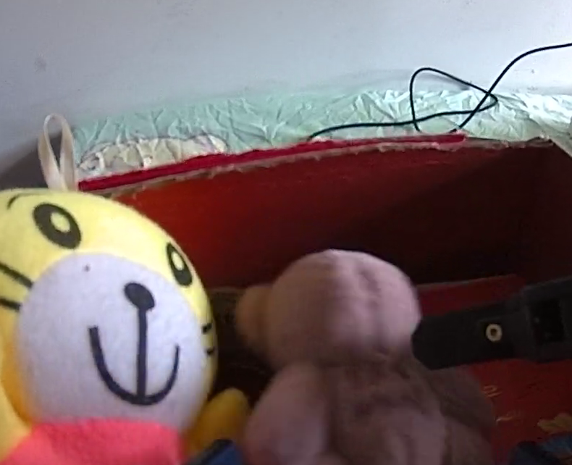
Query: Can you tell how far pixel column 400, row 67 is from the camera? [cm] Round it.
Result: 60
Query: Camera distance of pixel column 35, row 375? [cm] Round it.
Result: 13
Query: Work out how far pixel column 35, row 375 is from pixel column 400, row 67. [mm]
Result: 558
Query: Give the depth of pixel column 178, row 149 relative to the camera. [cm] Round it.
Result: 50
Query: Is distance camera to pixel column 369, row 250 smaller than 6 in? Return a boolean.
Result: false
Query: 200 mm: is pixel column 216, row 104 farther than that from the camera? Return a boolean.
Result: true
